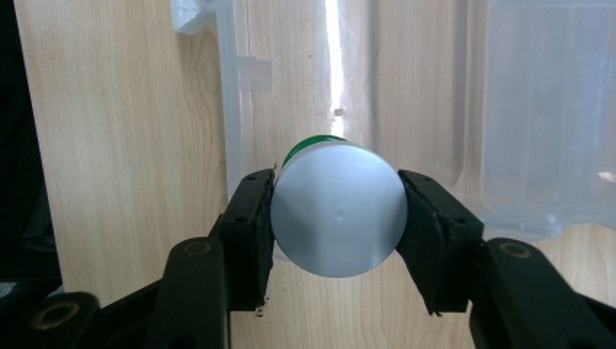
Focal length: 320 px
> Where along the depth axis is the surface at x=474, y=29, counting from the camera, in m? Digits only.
0.26
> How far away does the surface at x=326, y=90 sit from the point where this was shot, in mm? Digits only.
249
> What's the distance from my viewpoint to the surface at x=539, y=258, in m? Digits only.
0.07
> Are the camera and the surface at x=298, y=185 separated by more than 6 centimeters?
yes
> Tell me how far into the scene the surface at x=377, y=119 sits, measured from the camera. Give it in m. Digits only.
0.26
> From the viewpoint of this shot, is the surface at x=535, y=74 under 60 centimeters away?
yes
